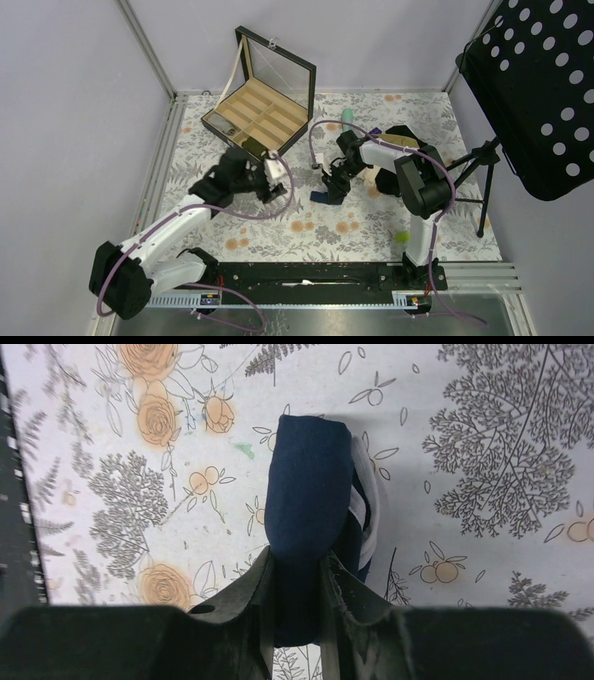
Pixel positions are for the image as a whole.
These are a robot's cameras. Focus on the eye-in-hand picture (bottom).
How far would the fingers have to move in a straight line to touch the underwear seen at [309, 484]? (in cm) No need to be exact.
4
